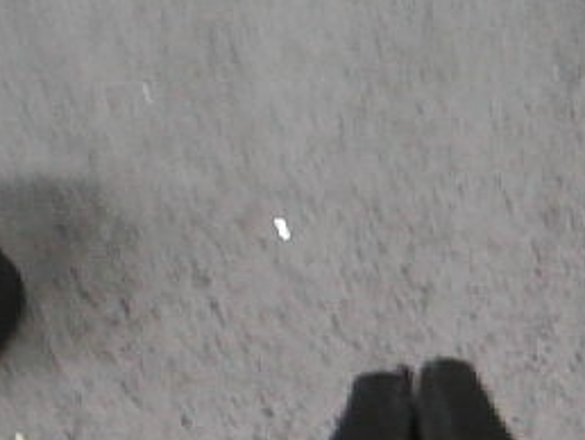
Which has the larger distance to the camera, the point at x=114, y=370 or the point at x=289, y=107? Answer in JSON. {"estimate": "point at x=289, y=107"}
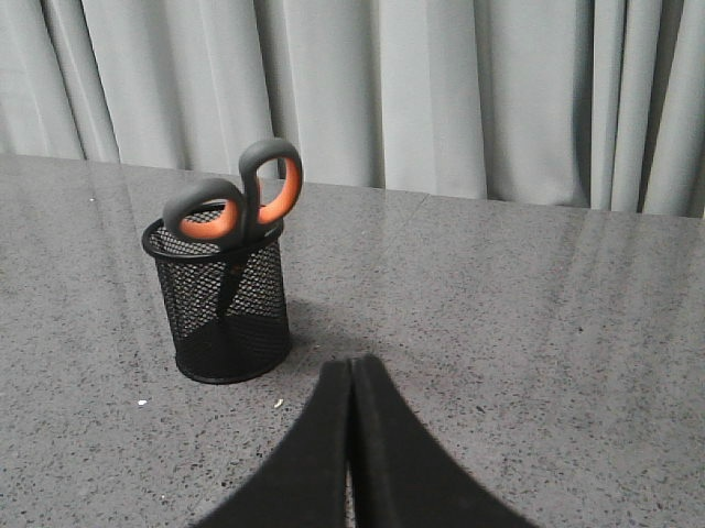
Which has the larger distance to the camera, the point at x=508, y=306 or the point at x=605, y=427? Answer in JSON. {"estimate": "point at x=508, y=306"}
